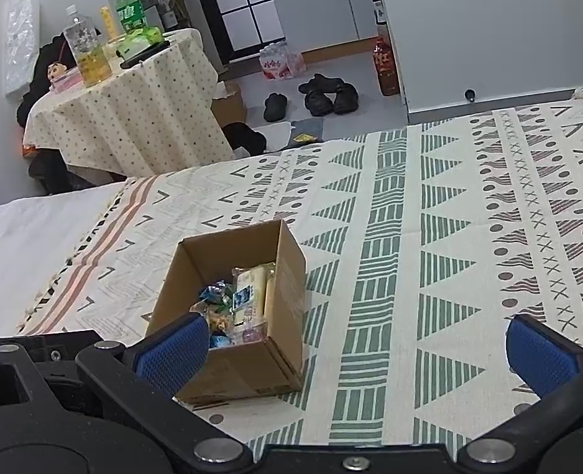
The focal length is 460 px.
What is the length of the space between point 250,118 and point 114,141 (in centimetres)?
137.1

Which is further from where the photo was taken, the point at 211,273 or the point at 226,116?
the point at 226,116

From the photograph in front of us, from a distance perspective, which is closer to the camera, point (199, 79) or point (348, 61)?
point (199, 79)

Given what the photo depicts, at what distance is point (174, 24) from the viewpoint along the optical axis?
3142 mm

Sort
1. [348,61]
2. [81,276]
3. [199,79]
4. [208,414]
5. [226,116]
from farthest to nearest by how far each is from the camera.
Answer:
[348,61], [226,116], [199,79], [81,276], [208,414]

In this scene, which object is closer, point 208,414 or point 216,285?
point 208,414

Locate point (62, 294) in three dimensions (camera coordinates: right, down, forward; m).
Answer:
(-0.440, 0.114, 0.806)

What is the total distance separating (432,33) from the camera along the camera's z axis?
5.187 feet

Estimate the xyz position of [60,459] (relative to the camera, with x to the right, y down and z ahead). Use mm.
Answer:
(-33, 31, 53)

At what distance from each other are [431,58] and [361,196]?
1.183m

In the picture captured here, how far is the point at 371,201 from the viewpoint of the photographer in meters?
0.724

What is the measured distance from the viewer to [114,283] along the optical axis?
0.784 m

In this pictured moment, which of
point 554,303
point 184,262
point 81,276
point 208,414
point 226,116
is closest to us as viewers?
point 554,303

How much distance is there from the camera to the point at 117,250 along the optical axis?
0.879m

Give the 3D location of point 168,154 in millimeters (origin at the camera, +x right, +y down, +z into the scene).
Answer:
(-349, -224, 1255)

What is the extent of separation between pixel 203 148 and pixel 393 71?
3.737 ft

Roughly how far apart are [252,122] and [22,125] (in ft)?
3.866

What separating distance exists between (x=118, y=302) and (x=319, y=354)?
0.383 metres

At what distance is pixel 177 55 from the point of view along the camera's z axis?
3.828 feet

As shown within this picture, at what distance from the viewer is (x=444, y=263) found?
556 millimetres

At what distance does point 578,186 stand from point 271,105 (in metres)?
1.929

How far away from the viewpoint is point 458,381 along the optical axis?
420 mm

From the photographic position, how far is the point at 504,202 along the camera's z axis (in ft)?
1.979
